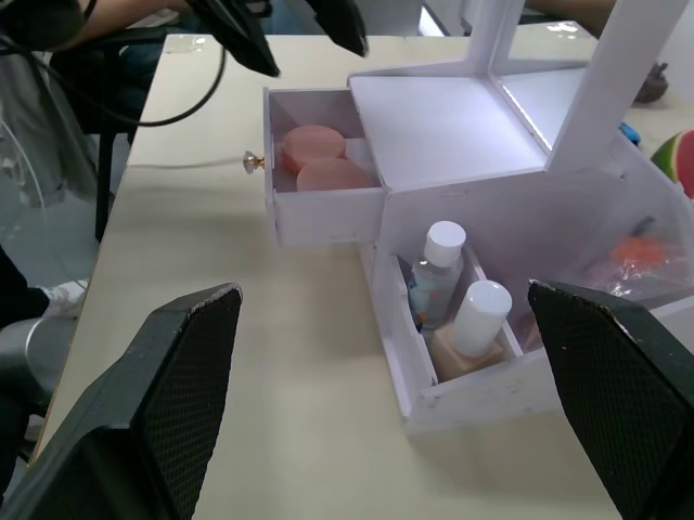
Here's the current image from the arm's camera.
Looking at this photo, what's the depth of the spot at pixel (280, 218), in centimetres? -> Maybe 30.2 centimetres.
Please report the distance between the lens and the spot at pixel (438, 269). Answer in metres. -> I'd say 0.289 metres.
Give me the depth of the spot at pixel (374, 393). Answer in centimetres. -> It's 32.5 centimetres away.
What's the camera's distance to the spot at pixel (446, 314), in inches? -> Around 12.1 inches.
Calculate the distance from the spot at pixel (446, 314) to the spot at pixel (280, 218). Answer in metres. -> About 0.138 metres apart.
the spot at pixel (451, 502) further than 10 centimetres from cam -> Yes.
